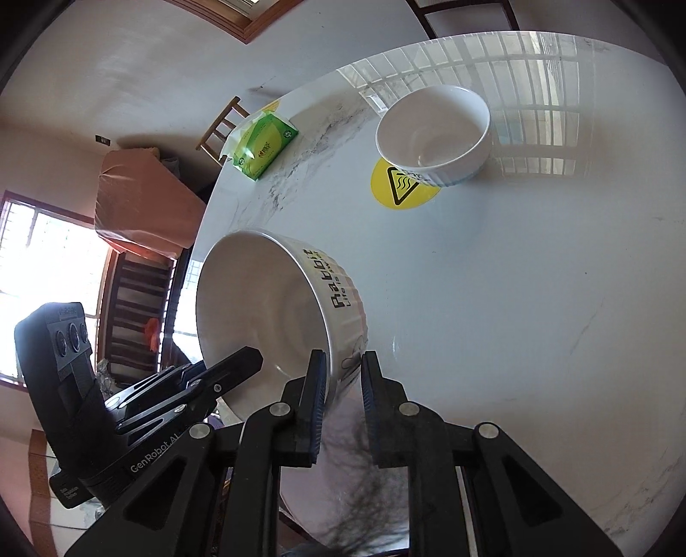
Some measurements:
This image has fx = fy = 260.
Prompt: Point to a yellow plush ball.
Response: I can't answer that: there isn't a yellow plush ball in the photo.

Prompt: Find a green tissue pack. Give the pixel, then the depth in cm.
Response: (263,148), 42.5cm

